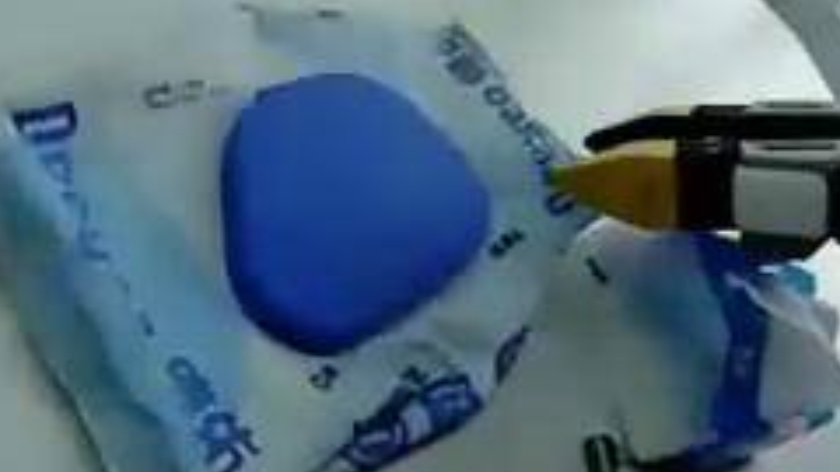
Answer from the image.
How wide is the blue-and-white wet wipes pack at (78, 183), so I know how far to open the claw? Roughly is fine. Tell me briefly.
Somewhere near 0.15 m.
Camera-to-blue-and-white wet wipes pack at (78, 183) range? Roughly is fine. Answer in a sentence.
The camera is 0.18 m from the blue-and-white wet wipes pack at (78, 183).
